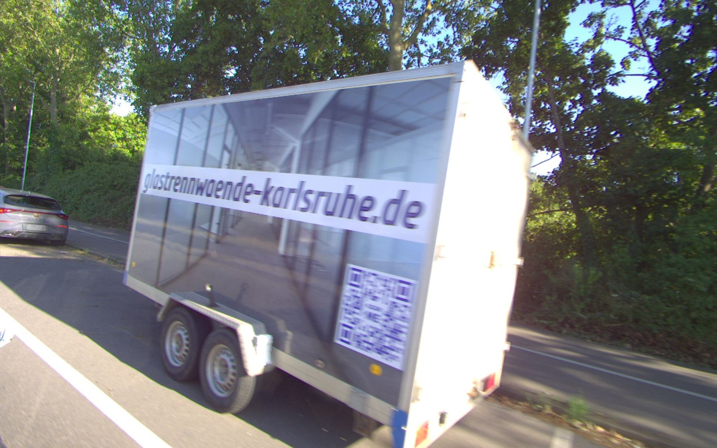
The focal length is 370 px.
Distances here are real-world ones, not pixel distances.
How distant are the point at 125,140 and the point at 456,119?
35908 mm

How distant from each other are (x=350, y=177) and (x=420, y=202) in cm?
57

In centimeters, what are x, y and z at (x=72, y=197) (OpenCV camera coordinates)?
(-1587, -194, 2034)

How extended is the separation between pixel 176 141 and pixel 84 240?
11137 millimetres

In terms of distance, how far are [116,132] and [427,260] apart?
109ft

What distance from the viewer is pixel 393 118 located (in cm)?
240

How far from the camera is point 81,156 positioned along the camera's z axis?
24.5m

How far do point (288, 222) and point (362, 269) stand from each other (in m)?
0.81

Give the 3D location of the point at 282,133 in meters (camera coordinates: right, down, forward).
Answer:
(-0.64, -0.80, 3.03)

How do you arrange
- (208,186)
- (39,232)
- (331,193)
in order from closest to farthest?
(331,193)
(208,186)
(39,232)

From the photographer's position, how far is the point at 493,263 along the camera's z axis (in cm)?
296

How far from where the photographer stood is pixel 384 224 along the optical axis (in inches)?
93.2

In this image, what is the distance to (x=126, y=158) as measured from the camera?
1032 inches

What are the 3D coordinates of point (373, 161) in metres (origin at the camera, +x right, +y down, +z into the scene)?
(0.09, -0.47, 2.47)

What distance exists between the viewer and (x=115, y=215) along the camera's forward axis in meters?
17.2

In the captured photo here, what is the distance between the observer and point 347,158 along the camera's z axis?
2.60 metres

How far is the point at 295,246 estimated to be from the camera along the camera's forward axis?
2.80 metres

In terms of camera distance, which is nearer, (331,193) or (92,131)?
(331,193)

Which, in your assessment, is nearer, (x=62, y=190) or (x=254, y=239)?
(x=254, y=239)

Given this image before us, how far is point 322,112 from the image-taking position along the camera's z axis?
2.80 metres

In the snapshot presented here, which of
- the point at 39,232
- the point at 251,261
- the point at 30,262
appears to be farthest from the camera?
the point at 39,232

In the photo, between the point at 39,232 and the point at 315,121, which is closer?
the point at 315,121

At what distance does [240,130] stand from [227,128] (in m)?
0.22
